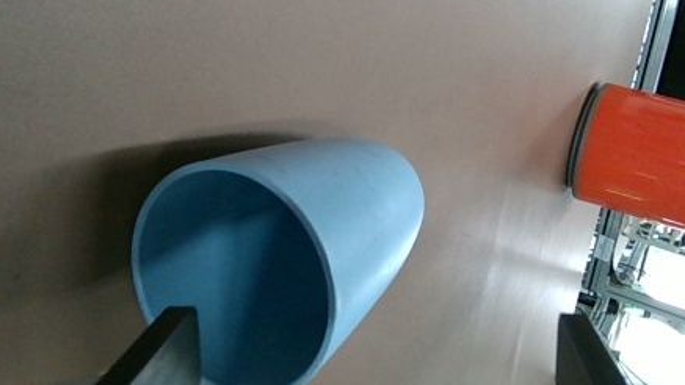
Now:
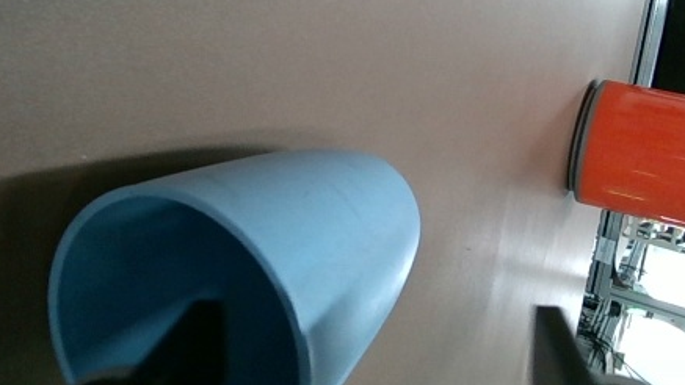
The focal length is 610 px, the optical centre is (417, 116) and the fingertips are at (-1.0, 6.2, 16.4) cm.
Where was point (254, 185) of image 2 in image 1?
[297, 165]
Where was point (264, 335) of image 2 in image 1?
[295, 287]
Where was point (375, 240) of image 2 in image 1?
[388, 214]
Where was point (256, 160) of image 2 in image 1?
[295, 145]
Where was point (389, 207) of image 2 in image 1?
[400, 189]
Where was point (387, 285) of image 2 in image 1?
[395, 252]
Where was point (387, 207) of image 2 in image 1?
[398, 189]
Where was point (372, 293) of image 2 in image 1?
[383, 256]
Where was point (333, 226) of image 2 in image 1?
[356, 200]
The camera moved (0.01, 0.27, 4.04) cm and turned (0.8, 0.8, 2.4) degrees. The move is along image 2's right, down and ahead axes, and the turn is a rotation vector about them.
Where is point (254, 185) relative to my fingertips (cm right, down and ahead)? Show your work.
Match in image 1: (297, 165)
Lens distortion: small
With the camera's turn undone = (297, 165) rotated by (-0.8, -0.8, -2.4) degrees = (290, 179)
Parallax in x = 290 − 254 = 36 px
Pixels from centre = 290 − 417 = -127 px
Depth = (focal length × move right − pixels from centre × move ahead) / parallax = (610 × 0.01 − (-127) × 4.04) / 36 = (6.1 − (-513.08)) / 36 = 519.18 / 36 = 14.4 cm
Right of the camera = (x − centre x) × depth / focal length = (254 − 417) × 14.4 / 610 = -3.8 cm
Down from the camera = (y − centre y) × depth / focal length = (185 − 116) × 14.4 / 610 = 1.6 cm
Offset = (right, down, depth) − fingertips = (-3.8, 1.6, 14.4) − (-1.0, 6.2, 16.4) = (-2.8, -4.6, -2.0) cm
Between the fingers? no
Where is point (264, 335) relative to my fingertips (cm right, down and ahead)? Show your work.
Match in image 1: (295, 287)
Lens distortion: small
With the camera's turn undone = (295, 287) rotated by (-0.8, -0.8, -2.4) degrees = (293, 302)
Parallax in y = 302 − 335 = -33 px
Pixels from centre = 302 − 116 = 186 px
Depth = (focal length × move down − pixels from centre × move ahead) / parallax = (610 × 0.27 − 186 × 4.04) / (-33) = (164.7 − 751.44) / (-33) = -586.74 / (-33) = 17.8 cm
Right of the camera = (x − centre x) × depth / focal length = (264 − 417) × 17.8 / 610 = -4.5 cm
Down from the camera = (y − centre y) × depth / focal length = (335 − 116) × 17.8 / 610 = 6.4 cm
Offset = (right, down, depth) − fingertips = (-4.5, 6.4, 17.8) − (-1.0, 6.2, 16.4) = (-3.5, 0.2, 1.4) cm
Between the fingers? maybe
